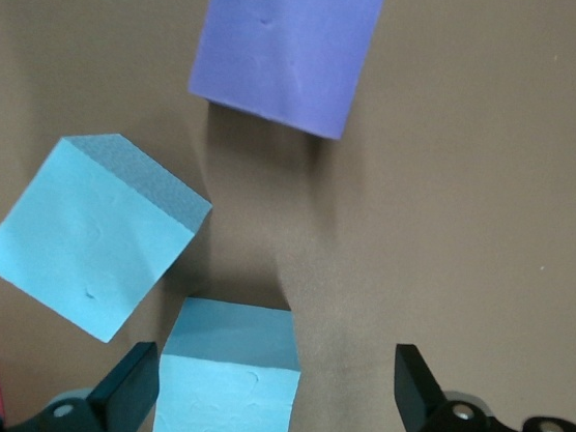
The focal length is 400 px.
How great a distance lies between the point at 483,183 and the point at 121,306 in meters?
0.197

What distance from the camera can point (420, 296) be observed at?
0.781ft

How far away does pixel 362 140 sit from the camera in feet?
0.706

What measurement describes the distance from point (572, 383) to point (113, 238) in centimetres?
29.6

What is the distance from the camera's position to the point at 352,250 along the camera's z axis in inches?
9.00

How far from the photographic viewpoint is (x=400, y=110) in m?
0.213

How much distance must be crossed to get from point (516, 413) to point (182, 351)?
0.229 m

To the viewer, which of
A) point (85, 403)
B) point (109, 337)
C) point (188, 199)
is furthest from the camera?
point (188, 199)

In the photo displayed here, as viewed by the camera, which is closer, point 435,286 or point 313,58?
point 313,58

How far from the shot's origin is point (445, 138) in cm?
21.8

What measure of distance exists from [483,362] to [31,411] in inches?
10.82

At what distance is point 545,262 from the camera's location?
23.9 centimetres

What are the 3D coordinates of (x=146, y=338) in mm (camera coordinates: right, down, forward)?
(-81, 70, 232)

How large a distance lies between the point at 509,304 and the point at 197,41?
0.769 feet

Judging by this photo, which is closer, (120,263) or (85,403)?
(85,403)

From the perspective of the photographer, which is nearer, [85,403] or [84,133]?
[85,403]

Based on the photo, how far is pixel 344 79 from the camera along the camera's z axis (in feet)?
0.490

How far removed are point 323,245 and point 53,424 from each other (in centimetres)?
15.3

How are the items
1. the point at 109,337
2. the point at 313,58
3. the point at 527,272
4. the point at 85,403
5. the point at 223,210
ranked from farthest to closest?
the point at 527,272
the point at 223,210
the point at 109,337
the point at 313,58
the point at 85,403

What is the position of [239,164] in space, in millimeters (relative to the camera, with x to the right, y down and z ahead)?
(-25, -27, 213)

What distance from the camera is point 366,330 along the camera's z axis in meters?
0.240

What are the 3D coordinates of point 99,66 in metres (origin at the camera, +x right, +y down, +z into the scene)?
(-0.092, -0.073, 0.199)

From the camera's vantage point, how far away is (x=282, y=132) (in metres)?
0.211
